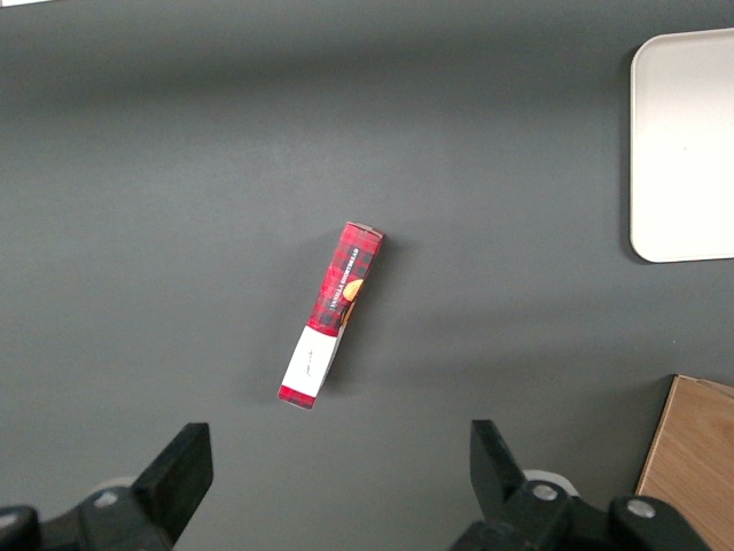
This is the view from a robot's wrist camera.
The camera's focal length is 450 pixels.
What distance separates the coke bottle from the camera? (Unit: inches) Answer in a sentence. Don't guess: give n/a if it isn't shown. n/a
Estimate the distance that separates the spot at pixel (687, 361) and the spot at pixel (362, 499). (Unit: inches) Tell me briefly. About 18.0 inches, straight-line.
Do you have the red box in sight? yes
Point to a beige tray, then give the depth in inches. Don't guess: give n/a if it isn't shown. (684, 142), 20.8 inches
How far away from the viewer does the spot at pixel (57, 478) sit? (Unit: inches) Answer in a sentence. It's about 23.8 inches away.
